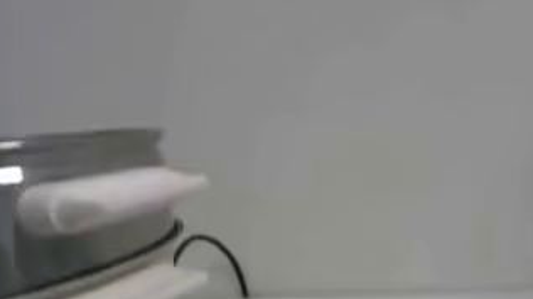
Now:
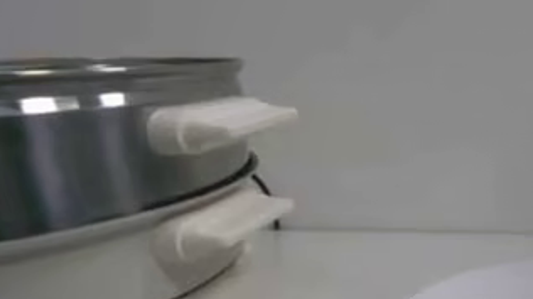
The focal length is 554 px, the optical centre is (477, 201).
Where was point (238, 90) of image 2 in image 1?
[158, 160]
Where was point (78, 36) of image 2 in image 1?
[43, 114]
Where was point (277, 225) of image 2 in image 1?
[245, 293]
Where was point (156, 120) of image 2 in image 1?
[28, 199]
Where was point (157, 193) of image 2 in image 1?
[35, 276]
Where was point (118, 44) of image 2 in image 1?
[82, 120]
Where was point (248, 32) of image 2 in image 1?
[207, 100]
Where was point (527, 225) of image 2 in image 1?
[500, 280]
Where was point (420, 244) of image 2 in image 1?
out of view
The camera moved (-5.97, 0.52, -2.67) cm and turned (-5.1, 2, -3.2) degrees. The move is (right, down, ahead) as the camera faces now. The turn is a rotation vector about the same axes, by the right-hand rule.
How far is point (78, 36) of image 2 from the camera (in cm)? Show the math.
Same point in image 1: (43, 114)
Lens distortion: small
With the camera's turn undone = (43, 114) rotated by (5.1, -2, 3.2) degrees = (9, 33)
Parallax in x = 9 - 78 = -69 px
Pixels from centre = 9 - 477 = -468 px
Depth = (focal length × move right - pixels from centre × move ahead) / parallax = (554 × (-5.97) - (-468) × (-2.67)) / (-69) = (-3307.38 - 1249.56) / (-69) = -4556.94 / (-69) = 66.0 cm
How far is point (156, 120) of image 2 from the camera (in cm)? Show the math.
Same point in image 1: (28, 199)
Lens distortion: small
With the camera's turn undone = (28, 199) rotated by (5.1, -2, 3.2) degrees = (-6, 122)
Parallax in x = -6 - 156 = -162 px
Pixels from centre = -6 - 477 = -483 px
Depth = (focal length × move right - pixels from centre × move ahead) / parallax = (554 × (-5.97) - (-483) × (-2.67)) / (-162) = (-3307.38 - 1289.61) / (-162) = -4596.99 / (-162) = 28.4 cm
